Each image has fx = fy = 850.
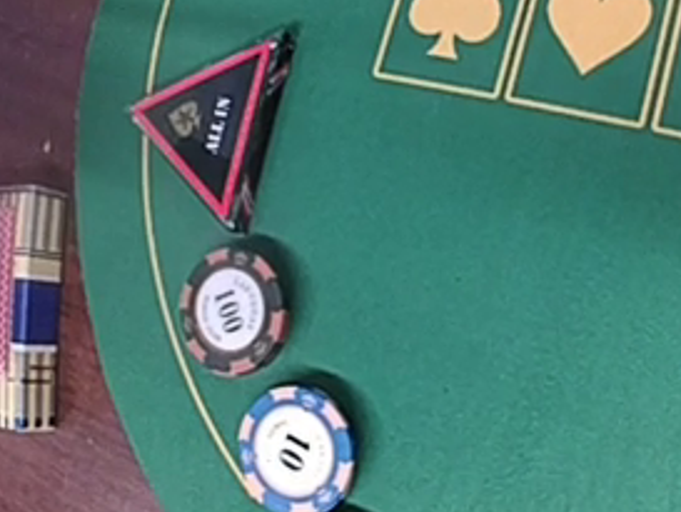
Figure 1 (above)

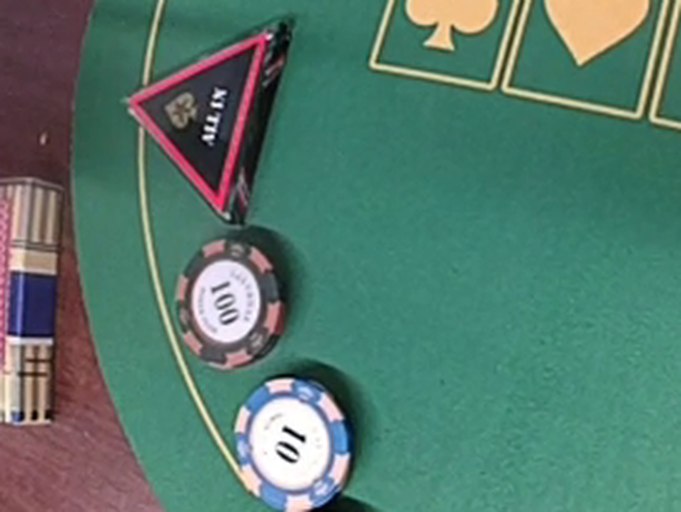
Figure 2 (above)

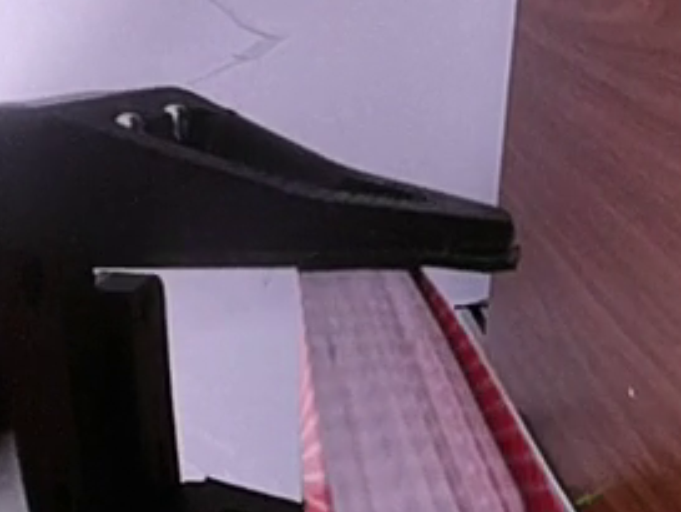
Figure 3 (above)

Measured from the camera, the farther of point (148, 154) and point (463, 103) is point (463, 103).
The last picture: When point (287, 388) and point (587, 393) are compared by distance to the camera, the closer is point (587, 393).
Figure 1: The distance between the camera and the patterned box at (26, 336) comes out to 30.6 centimeters.
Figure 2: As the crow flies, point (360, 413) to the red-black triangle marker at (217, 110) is 10.8 centimeters.
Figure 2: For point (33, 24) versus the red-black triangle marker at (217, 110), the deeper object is point (33, 24).
